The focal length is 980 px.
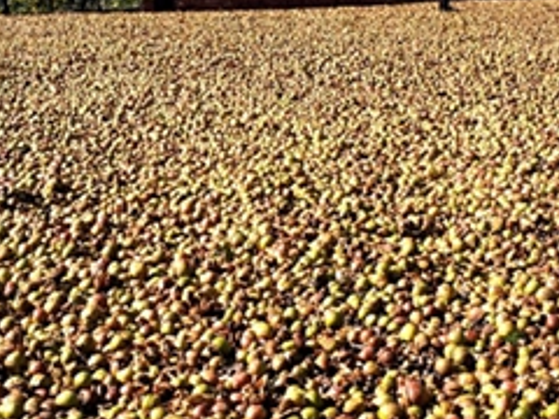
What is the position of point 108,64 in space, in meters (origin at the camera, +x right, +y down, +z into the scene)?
(-2.23, -1.89, 12.57)

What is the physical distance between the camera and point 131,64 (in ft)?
41.1

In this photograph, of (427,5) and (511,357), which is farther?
(427,5)

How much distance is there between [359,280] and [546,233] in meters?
1.28

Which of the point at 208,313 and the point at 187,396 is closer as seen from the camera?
the point at 187,396

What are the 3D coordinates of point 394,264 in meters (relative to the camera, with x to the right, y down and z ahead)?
(0.60, 0.28, 5.24)

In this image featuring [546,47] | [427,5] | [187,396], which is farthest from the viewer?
[427,5]

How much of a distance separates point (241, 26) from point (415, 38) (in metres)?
3.46

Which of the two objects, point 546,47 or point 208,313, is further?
point 546,47

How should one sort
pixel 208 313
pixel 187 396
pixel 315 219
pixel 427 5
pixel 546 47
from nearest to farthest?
pixel 187 396 < pixel 208 313 < pixel 315 219 < pixel 546 47 < pixel 427 5

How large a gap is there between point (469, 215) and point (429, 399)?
2.33 meters

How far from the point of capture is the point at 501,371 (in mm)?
4062

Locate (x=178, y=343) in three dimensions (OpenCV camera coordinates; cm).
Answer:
(-46, 60, 445)

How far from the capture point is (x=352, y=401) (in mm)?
3823

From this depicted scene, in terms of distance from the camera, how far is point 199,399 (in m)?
3.92

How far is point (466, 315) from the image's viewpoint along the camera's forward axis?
15.1 ft

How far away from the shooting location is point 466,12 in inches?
725

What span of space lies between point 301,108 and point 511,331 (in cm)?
541

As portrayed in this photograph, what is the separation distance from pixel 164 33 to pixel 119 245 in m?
10.6

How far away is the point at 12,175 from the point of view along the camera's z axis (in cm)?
713

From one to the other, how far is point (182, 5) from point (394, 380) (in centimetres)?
1750

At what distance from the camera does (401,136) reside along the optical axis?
8195 millimetres

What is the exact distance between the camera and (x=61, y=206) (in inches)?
255
